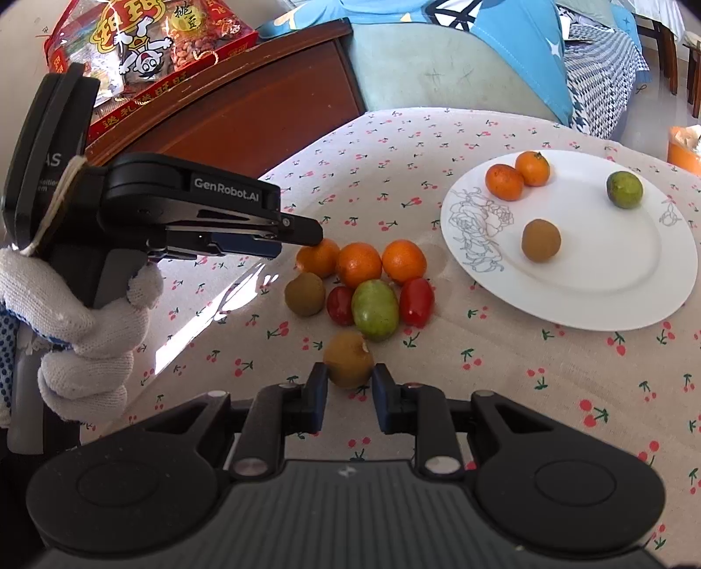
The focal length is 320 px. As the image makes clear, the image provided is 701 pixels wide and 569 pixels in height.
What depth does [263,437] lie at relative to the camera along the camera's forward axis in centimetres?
6.7

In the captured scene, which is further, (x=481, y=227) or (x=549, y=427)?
(x=481, y=227)

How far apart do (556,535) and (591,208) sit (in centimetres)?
24.8

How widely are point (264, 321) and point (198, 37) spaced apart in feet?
1.770

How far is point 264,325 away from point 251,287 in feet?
0.159

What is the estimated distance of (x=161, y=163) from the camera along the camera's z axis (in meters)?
0.107

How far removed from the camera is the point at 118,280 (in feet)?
0.437

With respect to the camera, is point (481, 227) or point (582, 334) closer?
point (582, 334)

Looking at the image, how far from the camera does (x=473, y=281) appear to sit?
19.6 cm

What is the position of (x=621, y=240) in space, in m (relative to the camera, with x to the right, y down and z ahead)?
(0.194, -0.038, 0.166)

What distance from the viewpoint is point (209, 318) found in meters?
0.255

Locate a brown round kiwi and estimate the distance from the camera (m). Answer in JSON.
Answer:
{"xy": [348, 360], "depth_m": 0.140}

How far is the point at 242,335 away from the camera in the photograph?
0.230 m

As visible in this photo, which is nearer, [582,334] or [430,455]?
[430,455]

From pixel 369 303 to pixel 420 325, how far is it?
0.107ft

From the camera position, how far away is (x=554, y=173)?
0.757 feet

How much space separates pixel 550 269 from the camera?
175 mm

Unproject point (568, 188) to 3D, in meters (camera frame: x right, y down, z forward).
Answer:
(0.186, -0.089, 0.215)
